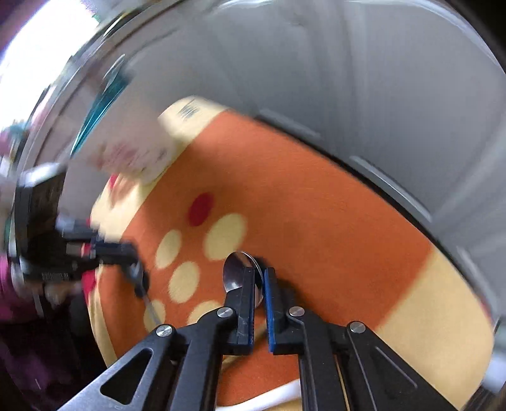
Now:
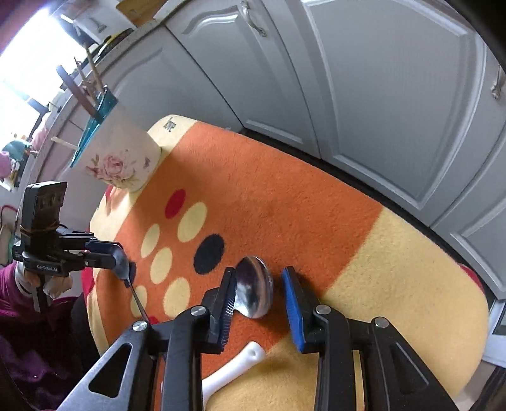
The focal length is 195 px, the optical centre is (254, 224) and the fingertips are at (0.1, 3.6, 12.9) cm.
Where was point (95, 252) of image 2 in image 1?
[106, 255]
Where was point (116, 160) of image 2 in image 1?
[127, 148]
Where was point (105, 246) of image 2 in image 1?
[114, 250]
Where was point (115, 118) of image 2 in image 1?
[128, 98]
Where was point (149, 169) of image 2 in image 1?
[165, 161]
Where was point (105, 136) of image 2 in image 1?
[115, 118]
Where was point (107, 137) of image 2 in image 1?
[118, 120]
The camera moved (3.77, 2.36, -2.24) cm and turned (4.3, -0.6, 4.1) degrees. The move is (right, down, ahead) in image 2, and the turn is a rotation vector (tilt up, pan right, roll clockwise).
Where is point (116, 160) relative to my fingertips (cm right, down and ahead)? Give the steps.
Match in image 1: (127, 148)
Lens distortion: too large to triangulate
Depth by eye ≈ 19.6 cm
Right of the camera ≈ -17.9 cm
Down from the camera ≈ -8.3 cm
Offset = (right, down, depth) − fingertips = (-17.9, -8.3, 19.6) − (0.1, 3.6, 12.9) = (-18.0, -11.9, 6.7) cm
If I closed now, would that point be between the fingertips? no
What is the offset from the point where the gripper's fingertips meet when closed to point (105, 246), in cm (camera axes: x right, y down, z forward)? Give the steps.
Match in image 1: (114, 250)
Lens distortion: noticeable, but triangulation still works here
With the camera's turn undone = (114, 250) rotated by (-4.3, 0.6, -4.1) degrees = (118, 275)
Shift in y = 275 − 246 = 29 px
Pixels from centre = 275 − 224 = 51 px
Depth = (focal length × move down − pixels from centre × move ahead) ÷ shift = (195 × 2.36 − 51 × (-2.24)) ÷ 29 = (460.2 − (-114.24)) ÷ 29 = 574.44 ÷ 29 = 19.8 cm
Right of the camera ≈ -19.4 cm
Down from the camera ≈ 2.9 cm
Offset = (right, down, depth) − fingertips = (-19.4, 2.9, 19.8) − (0.1, 3.6, 12.9) = (-19.5, -0.7, 6.9) cm
If I closed now, would that point be between the fingertips? no
